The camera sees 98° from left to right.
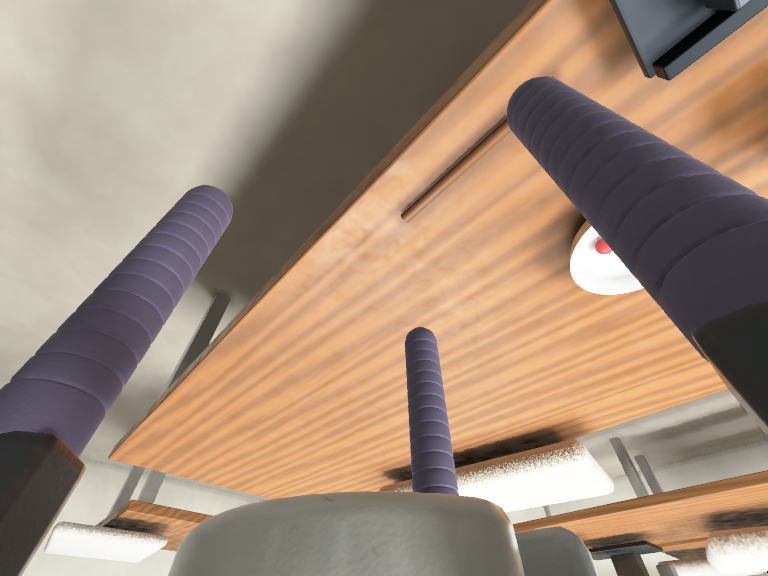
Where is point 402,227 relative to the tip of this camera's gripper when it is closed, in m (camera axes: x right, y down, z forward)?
(0.028, -0.070, 0.375)

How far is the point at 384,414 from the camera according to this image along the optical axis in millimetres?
919

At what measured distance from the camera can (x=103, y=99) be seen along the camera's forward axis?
1095mm

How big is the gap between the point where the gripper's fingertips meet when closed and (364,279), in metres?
0.449

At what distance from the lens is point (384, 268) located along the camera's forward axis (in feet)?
1.867

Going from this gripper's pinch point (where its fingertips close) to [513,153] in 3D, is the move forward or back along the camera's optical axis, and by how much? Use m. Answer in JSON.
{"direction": "forward", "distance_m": 0.298}

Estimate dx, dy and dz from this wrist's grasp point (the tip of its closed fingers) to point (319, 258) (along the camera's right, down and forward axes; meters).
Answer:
(-0.108, -0.026, 0.416)

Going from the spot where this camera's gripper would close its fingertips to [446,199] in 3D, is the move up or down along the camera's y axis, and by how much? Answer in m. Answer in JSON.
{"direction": "up", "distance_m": 0.104}

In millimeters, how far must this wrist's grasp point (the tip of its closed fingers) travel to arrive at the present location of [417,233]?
391

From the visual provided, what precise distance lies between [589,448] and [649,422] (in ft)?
1.842

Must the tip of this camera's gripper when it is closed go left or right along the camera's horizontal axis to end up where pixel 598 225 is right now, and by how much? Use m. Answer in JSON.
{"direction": "right", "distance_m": 0.037}

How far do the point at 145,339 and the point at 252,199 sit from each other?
1.391m

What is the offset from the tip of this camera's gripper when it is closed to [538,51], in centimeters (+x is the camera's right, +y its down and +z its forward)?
(16.8, -23.4, 22.4)

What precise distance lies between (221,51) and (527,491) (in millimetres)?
1648

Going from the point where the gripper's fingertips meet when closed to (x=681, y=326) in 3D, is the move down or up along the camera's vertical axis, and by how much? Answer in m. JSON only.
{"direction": "down", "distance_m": 0.029}

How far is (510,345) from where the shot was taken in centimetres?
71.0

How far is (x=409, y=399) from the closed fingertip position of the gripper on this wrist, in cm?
7.5

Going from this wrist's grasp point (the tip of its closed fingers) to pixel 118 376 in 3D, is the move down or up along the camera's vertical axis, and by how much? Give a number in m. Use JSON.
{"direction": "down", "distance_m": 0.043}

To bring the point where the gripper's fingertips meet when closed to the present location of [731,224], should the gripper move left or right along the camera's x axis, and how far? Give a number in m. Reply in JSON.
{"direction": "right", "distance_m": 0.041}

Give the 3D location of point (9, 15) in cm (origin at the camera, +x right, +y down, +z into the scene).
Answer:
(-106.8, -77.7, 95.1)
